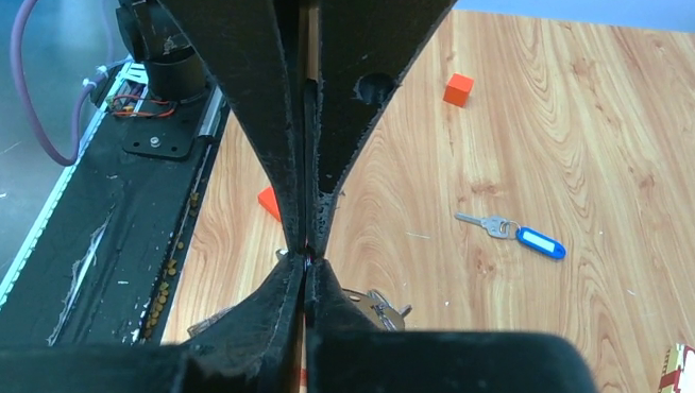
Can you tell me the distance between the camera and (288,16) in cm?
7.6

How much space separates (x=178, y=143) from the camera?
47.3 cm

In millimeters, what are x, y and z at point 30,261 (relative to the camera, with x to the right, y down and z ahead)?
(-280, 58, 384)

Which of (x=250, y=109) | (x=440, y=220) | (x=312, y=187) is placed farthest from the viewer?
(x=440, y=220)

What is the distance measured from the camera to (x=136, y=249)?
40.6 centimetres

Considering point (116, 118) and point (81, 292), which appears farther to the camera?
point (116, 118)

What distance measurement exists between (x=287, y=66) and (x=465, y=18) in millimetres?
641

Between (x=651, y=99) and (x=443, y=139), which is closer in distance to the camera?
(x=443, y=139)

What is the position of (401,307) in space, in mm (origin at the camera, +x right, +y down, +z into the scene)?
(46, 97, 398)

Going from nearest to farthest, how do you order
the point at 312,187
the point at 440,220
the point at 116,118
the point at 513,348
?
the point at 513,348, the point at 312,187, the point at 440,220, the point at 116,118

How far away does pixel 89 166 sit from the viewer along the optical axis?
0.451m

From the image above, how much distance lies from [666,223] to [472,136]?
214 mm

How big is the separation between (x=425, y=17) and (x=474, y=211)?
1.359 ft

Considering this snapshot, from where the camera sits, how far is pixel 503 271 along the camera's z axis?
42.9 centimetres

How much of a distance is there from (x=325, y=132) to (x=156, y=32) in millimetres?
382

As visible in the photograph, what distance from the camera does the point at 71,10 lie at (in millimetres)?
593

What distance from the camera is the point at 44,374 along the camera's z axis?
0.102 feet

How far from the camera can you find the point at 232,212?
0.438 m

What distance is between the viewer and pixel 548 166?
510mm

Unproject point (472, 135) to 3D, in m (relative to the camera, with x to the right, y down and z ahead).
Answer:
(0.141, -0.069, 0.527)

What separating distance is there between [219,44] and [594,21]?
818 millimetres

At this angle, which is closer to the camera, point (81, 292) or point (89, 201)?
point (81, 292)

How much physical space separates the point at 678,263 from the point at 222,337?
0.505 metres
